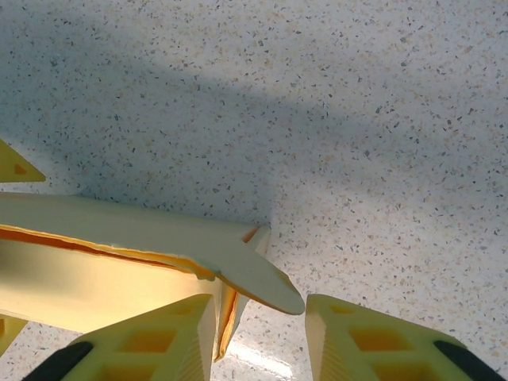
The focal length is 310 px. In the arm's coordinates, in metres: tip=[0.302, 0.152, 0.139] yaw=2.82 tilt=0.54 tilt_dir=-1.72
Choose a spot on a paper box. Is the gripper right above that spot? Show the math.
Paper box: pixel (87, 265)
Where the gripper would land: (277, 255)
Gap right in the image: about -0.067 m
Gap up in the image: about 0.009 m, ignoring height (the point only appears below the landing spot because of the viewpoint)
Image right, in the arm's axes = (cos(yaw), sin(yaw)) = (cos(2.82), sin(2.82)) = (-0.949, 0.316)
Image up, in the arm's axes = (-sin(yaw), cos(yaw)) = (-0.316, -0.949)
Move = gap right * image right + gap up * image up = -0.067 * (-0.949, 0.316) + 0.009 * (-0.316, -0.949) = (0.061, -0.030) m
New position = tip + move = (0.302, 0.152) + (0.061, -0.030) = (0.363, 0.122) m
Distance to move = sqrt(0.061^2 + (-0.030)^2) = 0.068 m
Lined up (within 0.02 m)? 0.068 >= 0.02, so no
